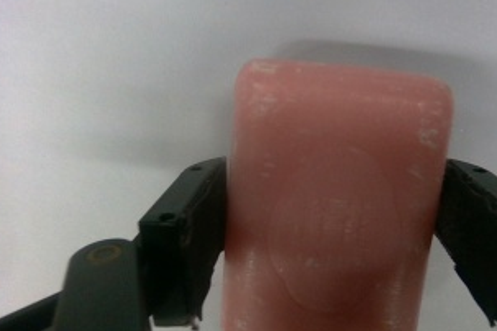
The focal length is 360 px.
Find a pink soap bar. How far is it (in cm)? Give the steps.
Location: (338, 149)
Endpoints: (229, 204), (433, 221)
Span in pixels = √((433 − 229)² + (221 − 204)²) = 205 px
True span ≈ 4.6 cm
Depth = focal length × true span / span in pixels = 360 × 4.6 / 205 = 8.1 cm
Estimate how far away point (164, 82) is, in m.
0.107
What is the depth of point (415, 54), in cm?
10.9
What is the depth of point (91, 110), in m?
0.108
